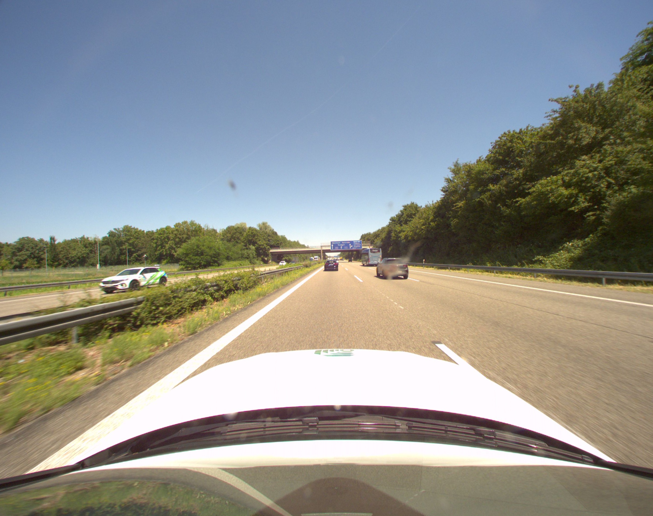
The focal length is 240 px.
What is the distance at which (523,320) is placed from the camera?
228 inches

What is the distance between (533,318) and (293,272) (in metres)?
19.1

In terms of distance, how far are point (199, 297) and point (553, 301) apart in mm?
11401

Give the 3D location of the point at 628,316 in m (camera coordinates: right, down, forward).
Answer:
(7.34, 1.46, 6.02)

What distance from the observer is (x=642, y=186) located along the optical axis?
43.6 ft

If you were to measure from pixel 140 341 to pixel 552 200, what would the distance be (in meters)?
26.1

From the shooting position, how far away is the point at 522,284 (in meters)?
13.4

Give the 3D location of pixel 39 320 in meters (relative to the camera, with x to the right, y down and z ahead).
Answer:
(-4.42, 0.96, 3.71)

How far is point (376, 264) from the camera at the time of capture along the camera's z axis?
44941 mm

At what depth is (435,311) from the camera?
7.04 m

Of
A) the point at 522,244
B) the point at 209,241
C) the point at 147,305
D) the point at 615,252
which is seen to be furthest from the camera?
the point at 209,241

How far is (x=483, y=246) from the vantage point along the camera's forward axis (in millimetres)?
28785

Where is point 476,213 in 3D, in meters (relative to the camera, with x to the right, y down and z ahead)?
(17.04, -4.99, 28.69)

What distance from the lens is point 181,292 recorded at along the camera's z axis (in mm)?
6907

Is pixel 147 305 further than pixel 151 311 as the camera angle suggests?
No

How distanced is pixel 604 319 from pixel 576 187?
18.6m

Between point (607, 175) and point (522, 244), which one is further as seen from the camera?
point (522, 244)

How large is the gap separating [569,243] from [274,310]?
854 inches

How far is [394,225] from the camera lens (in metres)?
76.3

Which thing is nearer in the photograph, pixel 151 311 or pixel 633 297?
pixel 151 311

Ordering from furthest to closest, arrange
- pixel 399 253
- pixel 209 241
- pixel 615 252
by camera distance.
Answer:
pixel 209 241, pixel 399 253, pixel 615 252

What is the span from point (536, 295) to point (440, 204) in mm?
36458

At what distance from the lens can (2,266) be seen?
67.4 metres
